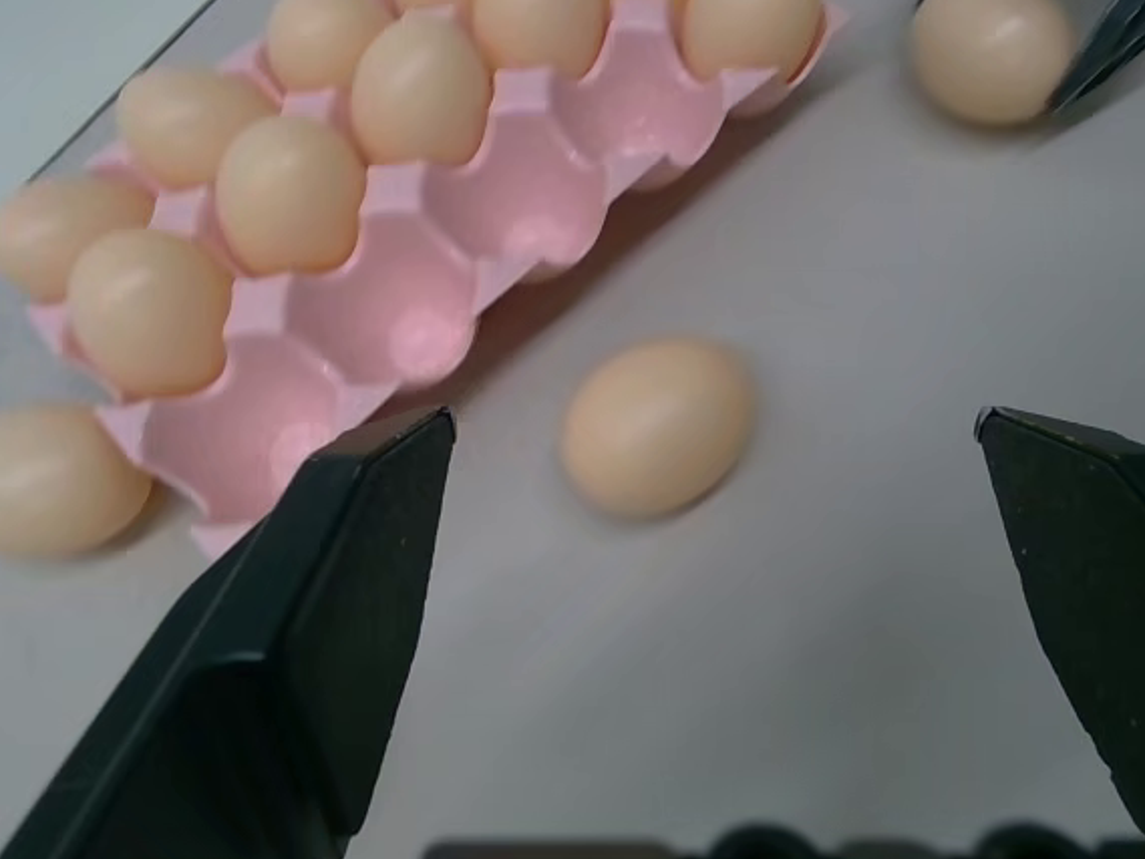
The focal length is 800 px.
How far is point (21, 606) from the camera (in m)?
0.198
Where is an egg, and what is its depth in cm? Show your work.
Position in the image: (59, 481)
Edge pixels: (76, 405), (76, 556)
Size in pixels = 556 - 405 = 151 px
True size ~ 3.7 cm
Distance = focal length * true size / size in pixels = 800 * 3.7 / 151 = 19.6 cm
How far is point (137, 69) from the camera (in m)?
0.282
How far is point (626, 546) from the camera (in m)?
0.188
